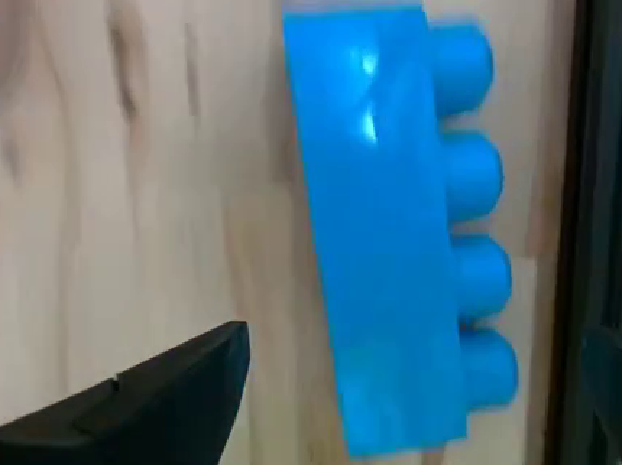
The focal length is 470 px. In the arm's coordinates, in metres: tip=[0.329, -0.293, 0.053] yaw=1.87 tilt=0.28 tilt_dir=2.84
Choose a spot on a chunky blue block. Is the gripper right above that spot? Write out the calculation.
Chunky blue block: pixel (410, 282)
Spot straight below the gripper: (392, 309)
Gap right in the image ≈ 0.005 m
Gap up in the image ≈ 0.008 m
Image right, in the arm's axes = (cos(yaw), sin(yaw)) = (cos(1.87), sin(1.87)) = (-0.295, 0.956)
Image up, in the arm's axes = (-sin(yaw), cos(yaw)) = (-0.956, -0.295)
Move = gap right × image right + gap up × image up = 0.005 × (-0.295, 0.956) + 0.008 × (-0.956, -0.295) = (-0.009, 0.002) m
Goal = tip + move = (0.329, -0.293) + (-0.009, 0.002) = (0.320, -0.291) m
Distance to move = √((-0.009)² + 0.002²) = 0.009 m
Lined up (within 0.02 m)? 0.009 < 0.02, so yes
